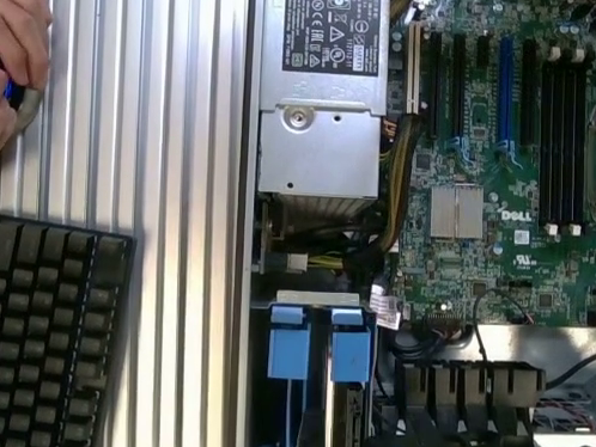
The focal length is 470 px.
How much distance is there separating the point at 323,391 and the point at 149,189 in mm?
245

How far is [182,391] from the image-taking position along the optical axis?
40.5 cm

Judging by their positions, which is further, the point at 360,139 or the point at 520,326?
the point at 520,326

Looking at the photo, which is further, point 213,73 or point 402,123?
point 213,73

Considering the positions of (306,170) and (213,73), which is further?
(213,73)

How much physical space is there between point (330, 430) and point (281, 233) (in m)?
0.117

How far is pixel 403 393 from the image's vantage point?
309mm

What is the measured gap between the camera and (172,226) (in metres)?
0.414

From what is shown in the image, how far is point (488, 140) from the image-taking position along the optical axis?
39.0 centimetres

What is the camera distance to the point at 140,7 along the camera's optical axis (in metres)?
0.426

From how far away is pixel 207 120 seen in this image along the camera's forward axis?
1.378 feet

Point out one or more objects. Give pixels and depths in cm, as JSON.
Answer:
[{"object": "disk", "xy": [345, 429], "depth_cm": 25.0}, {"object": "slatted worktop", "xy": [176, 132], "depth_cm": 42.0}, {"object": "green main board", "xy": [546, 132], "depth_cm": 38.8}, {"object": "black keyboard", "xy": [31, 360], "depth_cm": 37.4}]

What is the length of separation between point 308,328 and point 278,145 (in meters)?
0.098

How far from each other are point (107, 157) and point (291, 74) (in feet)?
0.772

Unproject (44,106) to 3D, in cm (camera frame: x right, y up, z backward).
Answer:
(-21.6, 10.0, -42.0)

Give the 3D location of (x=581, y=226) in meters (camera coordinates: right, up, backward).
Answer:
(0.231, -0.002, -0.368)

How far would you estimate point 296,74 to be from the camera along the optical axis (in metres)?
0.246

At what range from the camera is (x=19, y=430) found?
0.367 metres
